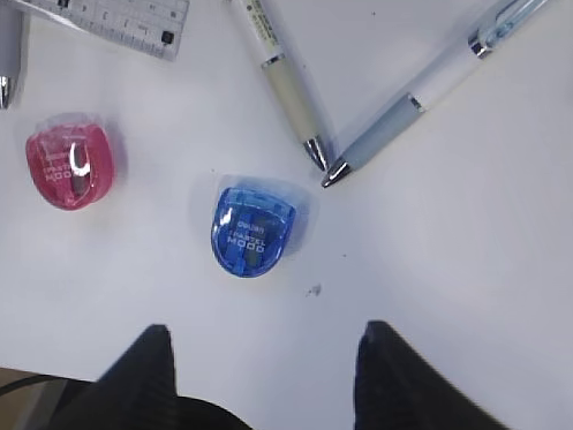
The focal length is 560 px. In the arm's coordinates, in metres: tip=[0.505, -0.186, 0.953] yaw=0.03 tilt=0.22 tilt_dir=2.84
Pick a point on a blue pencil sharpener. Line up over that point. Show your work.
Blue pencil sharpener: pixel (254, 221)
Going straight down, the gripper lands at: (323, 163)
Offset right in the picture ~ -0.030 m
Offset up in the picture ~ -0.026 m
Picture right, in the arm's axes = (cos(yaw), sin(yaw)) = (cos(0.03), sin(0.03)) = (1.000, 0.030)
Picture up, in the arm's axes = (-sin(yaw), cos(yaw)) = (-0.030, 1.000)
Move = offset right * picture right + offset up * picture up = -0.030 * (1.000, 0.030) + (-0.026) * (-0.030, 1.000) = (-0.029, -0.027) m
Target = tip + move = (0.505, -0.186) + (-0.029, -0.027) = (0.476, -0.213) m
Distance to move = sqrt((-0.029)**2 + (-0.027)**2) = 0.040 m
Lined up before moving (within 0.02 m)? 0.040 >= 0.02, so no
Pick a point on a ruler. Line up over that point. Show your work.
Ruler: pixel (99, 0)
Going straight down, the gripper lands at: (323, 163)
Offset right in the picture ~ -0.108 m
Offset up in the picture ~ 0.069 m
Picture right, in the arm's axes = (cos(yaw), sin(yaw)) = (cos(0.03), sin(0.03)) = (1.000, 0.030)
Picture up, in the arm's axes = (-sin(yaw), cos(yaw)) = (-0.030, 1.000)
Move = offset right * picture right + offset up * picture up = -0.108 * (1.000, 0.030) + 0.069 * (-0.030, 1.000) = (-0.110, 0.066) m
Target = tip + move = (0.505, -0.186) + (-0.110, 0.066) = (0.395, -0.120) m
Distance to move = sqrt((-0.110)**2 + 0.066**2) = 0.128 m
Lined up before moving (within 0.02 m)? 0.128 >= 0.02, so no
